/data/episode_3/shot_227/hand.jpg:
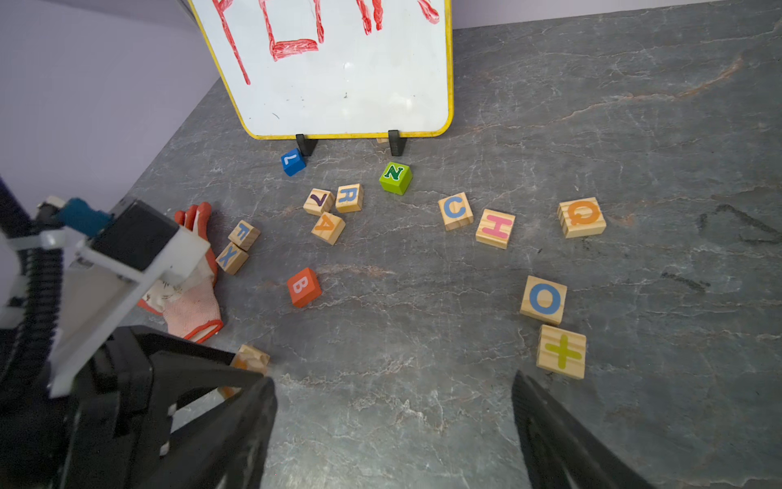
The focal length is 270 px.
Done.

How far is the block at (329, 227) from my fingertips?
Close to 0.253 meters.

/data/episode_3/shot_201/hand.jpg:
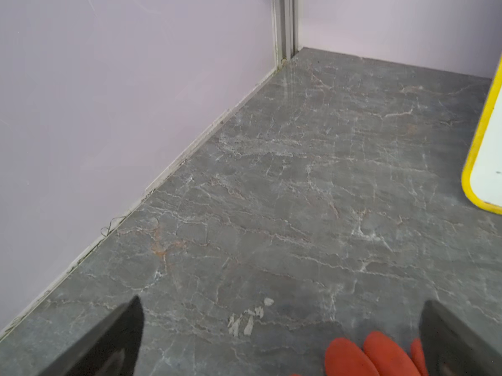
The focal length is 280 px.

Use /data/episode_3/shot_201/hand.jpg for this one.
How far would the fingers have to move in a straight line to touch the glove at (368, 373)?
0.105 meters away.

